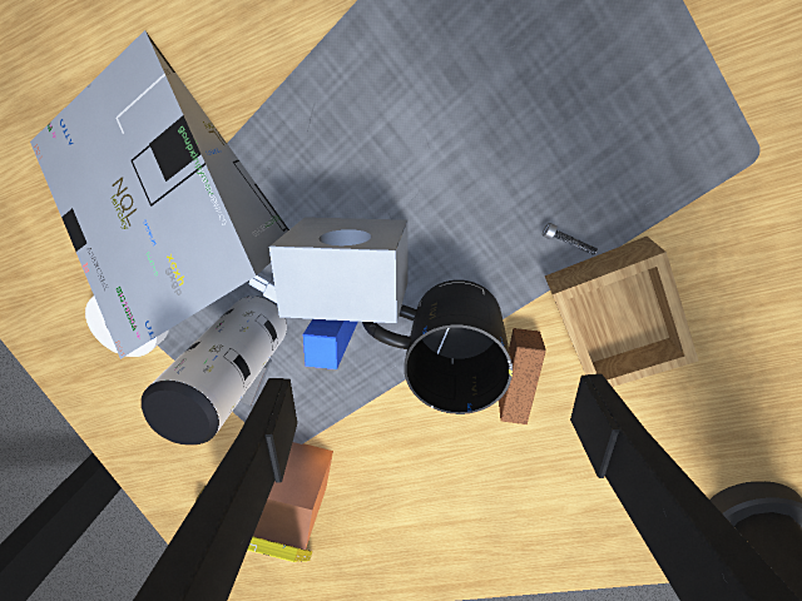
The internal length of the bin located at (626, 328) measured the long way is 3 in.
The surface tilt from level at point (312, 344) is 0°.
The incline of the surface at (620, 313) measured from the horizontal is 0°.
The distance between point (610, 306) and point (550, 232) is 3 in.
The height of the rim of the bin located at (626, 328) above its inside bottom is 1 in.
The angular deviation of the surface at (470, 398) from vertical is 0°.
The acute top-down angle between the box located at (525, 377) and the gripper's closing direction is 86°.
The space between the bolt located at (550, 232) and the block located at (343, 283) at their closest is 4 in.
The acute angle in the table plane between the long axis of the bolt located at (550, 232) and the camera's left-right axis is 23°.
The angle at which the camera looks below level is 63°.
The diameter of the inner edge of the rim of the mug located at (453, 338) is 3 in.
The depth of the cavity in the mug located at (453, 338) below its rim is 3 in.
